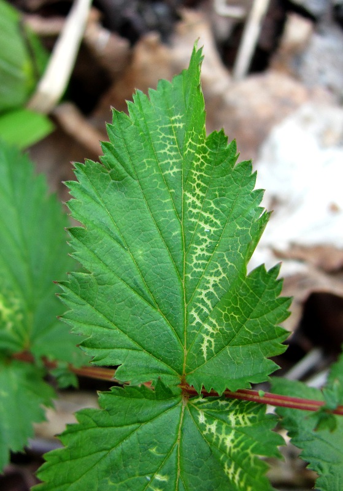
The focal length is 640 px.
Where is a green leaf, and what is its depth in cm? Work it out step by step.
Location: (172, 250)
Edge pixels: (150, 92), (199, 390)
Span in pixels = √((199 − 150)² + (390 − 92)²) = 302 px
Actual span ≈ 6.1 cm
Distance from the camera = focal length × actual span ÷ span in pixels = 640 × 6.1 ÷ 302 = 12.9 cm
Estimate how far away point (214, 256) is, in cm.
13.0
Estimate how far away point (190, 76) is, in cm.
13.0
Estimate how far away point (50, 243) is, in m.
0.175
